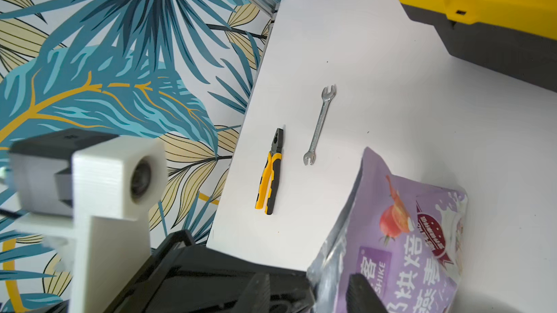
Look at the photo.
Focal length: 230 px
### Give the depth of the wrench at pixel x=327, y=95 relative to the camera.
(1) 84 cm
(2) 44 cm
2

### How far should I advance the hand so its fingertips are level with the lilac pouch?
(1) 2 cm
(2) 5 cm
2

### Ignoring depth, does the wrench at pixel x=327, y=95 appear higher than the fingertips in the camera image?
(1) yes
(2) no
1

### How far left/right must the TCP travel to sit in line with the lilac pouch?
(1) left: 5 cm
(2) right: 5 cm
2

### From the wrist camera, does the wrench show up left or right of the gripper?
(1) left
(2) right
2

